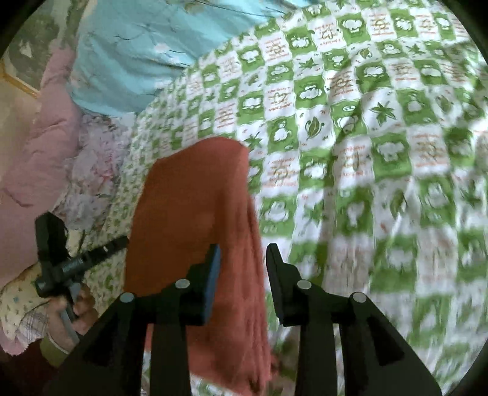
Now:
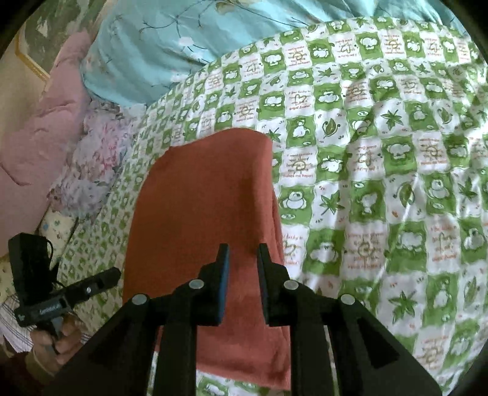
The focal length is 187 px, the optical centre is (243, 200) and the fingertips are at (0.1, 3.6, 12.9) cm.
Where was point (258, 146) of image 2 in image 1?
[233, 155]
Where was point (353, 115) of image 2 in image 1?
[338, 111]
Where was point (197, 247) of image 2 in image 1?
[184, 257]
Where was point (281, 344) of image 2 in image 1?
[257, 354]
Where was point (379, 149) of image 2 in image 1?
[368, 150]
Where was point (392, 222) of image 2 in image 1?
[380, 237]
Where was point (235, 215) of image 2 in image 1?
[215, 227]
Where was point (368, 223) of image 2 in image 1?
[353, 237]
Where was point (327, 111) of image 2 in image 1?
[309, 108]
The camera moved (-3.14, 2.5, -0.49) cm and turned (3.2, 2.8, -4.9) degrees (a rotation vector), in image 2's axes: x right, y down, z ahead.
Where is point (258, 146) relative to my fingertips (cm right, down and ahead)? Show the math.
Match in image 1: (233, 155)
Lens distortion: small
With the camera's turn undone = (233, 155) rotated by (-3.2, -2.8, 4.9) degrees = (227, 165)
Shift in x = 227 - 258 = -31 px
Pixels from centre = 227 - 243 = -16 px
Depth = (focal length * move right - pixels from centre * move ahead) / shift = (187 * (-3.14) - (-16) * (-0.49)) / (-31) = (-587.18 - 7.84) / (-31) = -595.02 / (-31) = 19.2 cm
Right of the camera = (x - centre x) * depth / focal length = (258 - 243) * 19.2 / 187 = 1.5 cm
Down from the camera = (y - centre y) * depth / focal length = (146 - 200) * 19.2 / 187 = -5.5 cm
Offset = (right, down, depth) - fingertips = (1.5, -5.5, 19.2) - (0.1, 3.6, 12.9) = (1.4, -9.1, 6.3) cm
Between the fingers? no
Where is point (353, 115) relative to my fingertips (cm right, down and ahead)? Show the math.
Match in image 1: (338, 111)
Lens distortion: too large to triangulate
Estimated depth: about 17.8 cm
Right of the camera: about 13.2 cm
Down from the camera: about -10.1 cm
Offset = (right, down, depth) - fingertips = (13.2, -10.1, 17.8) - (0.1, 3.6, 12.9) = (13.1, -13.7, 4.9) cm
Between the fingers? no
